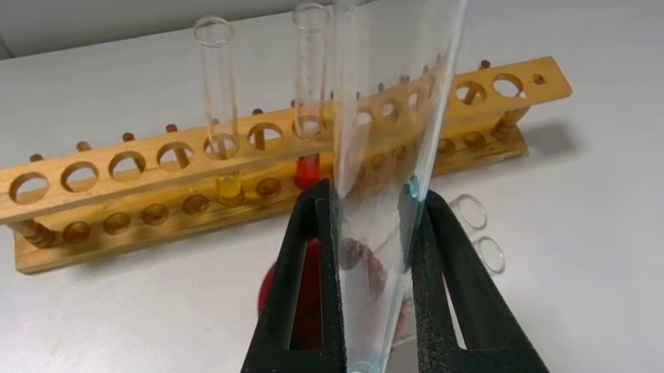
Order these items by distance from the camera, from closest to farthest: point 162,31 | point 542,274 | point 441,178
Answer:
point 542,274
point 441,178
point 162,31

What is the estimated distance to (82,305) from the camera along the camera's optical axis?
356 millimetres

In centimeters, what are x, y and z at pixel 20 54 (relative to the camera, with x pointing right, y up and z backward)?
(-29.9, 12.6, -47.6)

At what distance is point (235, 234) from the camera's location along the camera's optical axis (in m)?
0.390

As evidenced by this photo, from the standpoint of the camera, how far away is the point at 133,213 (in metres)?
0.379

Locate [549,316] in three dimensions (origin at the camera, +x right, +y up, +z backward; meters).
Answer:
(0.166, -0.099, -0.369)

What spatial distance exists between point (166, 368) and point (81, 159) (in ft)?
0.503

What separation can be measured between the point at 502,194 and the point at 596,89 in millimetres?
165

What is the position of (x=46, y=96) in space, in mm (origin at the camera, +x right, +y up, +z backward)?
(-258, 81, -447)

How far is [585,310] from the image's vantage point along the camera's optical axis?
37.3cm

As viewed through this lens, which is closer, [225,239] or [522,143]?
[225,239]

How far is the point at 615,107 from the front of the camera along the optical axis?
47.5 centimetres

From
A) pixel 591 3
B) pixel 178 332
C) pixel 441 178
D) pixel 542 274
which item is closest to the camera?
pixel 178 332

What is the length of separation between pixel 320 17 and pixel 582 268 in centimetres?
28.8

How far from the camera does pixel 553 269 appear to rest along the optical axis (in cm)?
38.9

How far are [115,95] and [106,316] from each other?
205 millimetres

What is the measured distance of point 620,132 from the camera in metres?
0.460

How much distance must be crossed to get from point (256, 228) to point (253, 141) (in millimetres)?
79

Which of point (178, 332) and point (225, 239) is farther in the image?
point (225, 239)

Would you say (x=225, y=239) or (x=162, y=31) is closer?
(x=225, y=239)

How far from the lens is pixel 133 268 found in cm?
37.1

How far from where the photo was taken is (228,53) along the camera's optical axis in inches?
9.61

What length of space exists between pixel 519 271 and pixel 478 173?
0.301 ft
